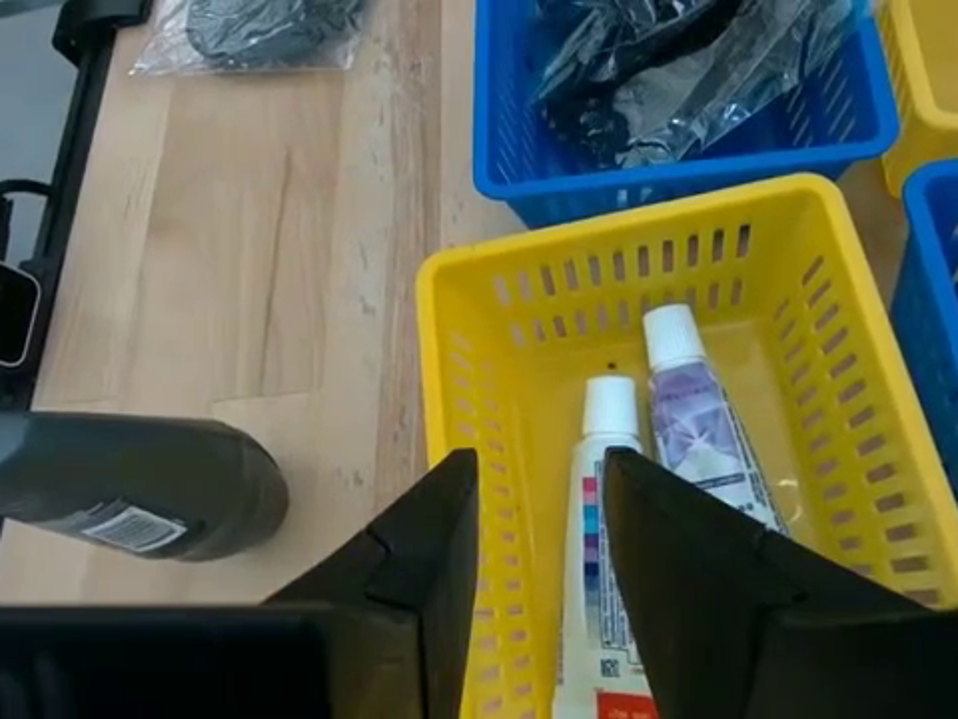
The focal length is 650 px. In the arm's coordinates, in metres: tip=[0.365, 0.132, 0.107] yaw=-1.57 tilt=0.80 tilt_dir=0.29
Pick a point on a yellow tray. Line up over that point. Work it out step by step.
Yellow tray: at (537, 298)
Where the gripper would land: (595, 538)
Offset right in the image ≈ -0.011 m
Offset up in the image ≈ 0.068 m
Image right, in the arm's axes = (cos(yaw), sin(yaw)) = (cos(-1.57), sin(-1.57)) = (0.001, -1.000)
Image up, in the arm's axes = (-sin(yaw), cos(yaw)) = (1.000, 0.001)
Move = offset right × image right + offset up × image up = -0.011 × (0.001, -1.000) + 0.068 × (1.000, 0.001) = (0.068, 0.011) m
Target = tip + move = (0.365, 0.132) + (0.068, 0.011) = (0.433, 0.143) m
Length of the move = √(0.068² + 0.011²) = 0.069 m
Lined up before the move (within 0.02 m)? 0.069 ≥ 0.02, so no
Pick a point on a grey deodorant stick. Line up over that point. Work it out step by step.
Grey deodorant stick: at (160, 488)
Where the gripper would land: (595, 538)
Offset right in the image ≈ -0.104 m
Offset up in the image ≈ 0.008 m
Image right, in the arm's axes = (cos(yaw), sin(yaw)) = (cos(-1.57), sin(-1.57)) = (0.001, -1.000)
Image up, in the arm's axes = (-sin(yaw), cos(yaw)) = (1.000, 0.001)
Move = offset right × image right + offset up × image up = -0.104 × (0.001, -1.000) + 0.008 × (1.000, 0.001) = (0.008, 0.104) m
Target = tip + move = (0.365, 0.132) + (0.008, 0.104) = (0.373, 0.236) m
Length of the move = √(0.008² + 0.104²) = 0.104 m
Lined up before the move (within 0.02 m)? 0.104 ≥ 0.02, so no
